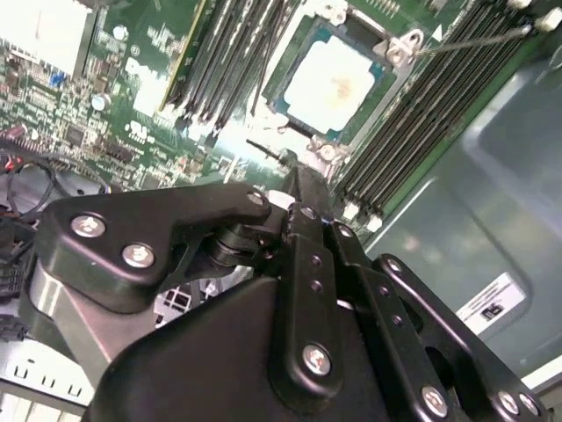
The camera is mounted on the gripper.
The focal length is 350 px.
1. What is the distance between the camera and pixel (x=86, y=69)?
214 millimetres
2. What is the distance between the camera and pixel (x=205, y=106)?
220 millimetres
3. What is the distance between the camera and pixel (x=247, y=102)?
221 millimetres
